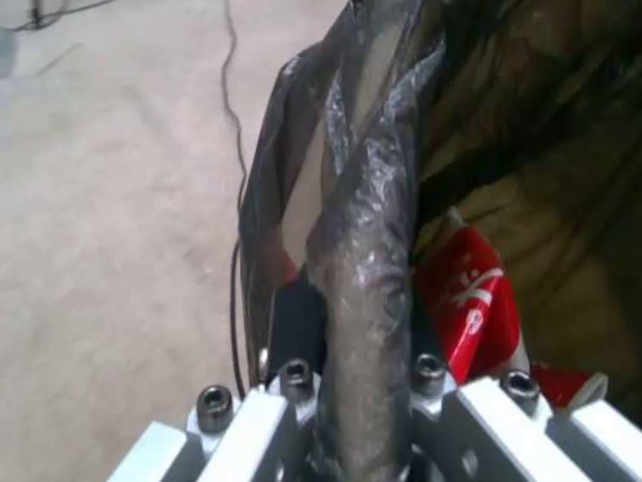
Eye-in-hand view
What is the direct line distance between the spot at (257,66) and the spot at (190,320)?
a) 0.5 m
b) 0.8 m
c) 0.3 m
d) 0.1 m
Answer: b
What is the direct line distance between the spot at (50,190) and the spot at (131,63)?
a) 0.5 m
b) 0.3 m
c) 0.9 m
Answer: a
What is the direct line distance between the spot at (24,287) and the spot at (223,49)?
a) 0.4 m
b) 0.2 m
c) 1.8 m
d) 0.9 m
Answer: d
